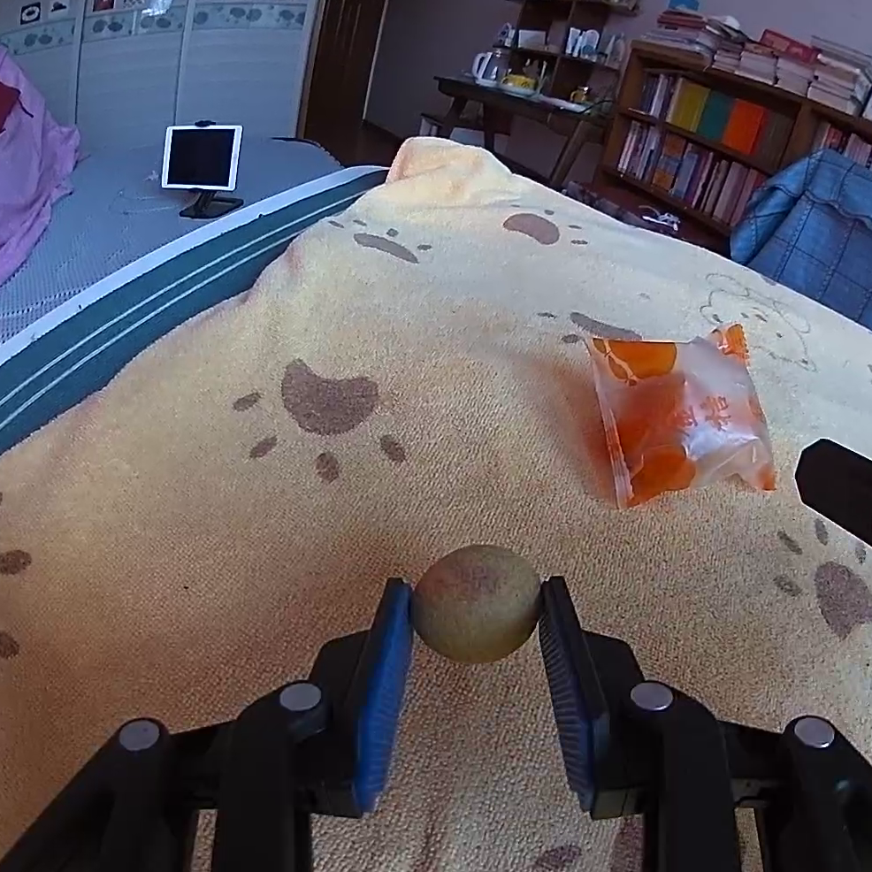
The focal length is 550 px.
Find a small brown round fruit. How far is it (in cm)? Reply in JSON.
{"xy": [477, 604], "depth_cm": 11.2}
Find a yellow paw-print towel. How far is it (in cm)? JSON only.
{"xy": [216, 508], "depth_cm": 16.2}
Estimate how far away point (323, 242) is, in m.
0.284
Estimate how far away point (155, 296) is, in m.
0.255
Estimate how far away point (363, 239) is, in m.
0.310
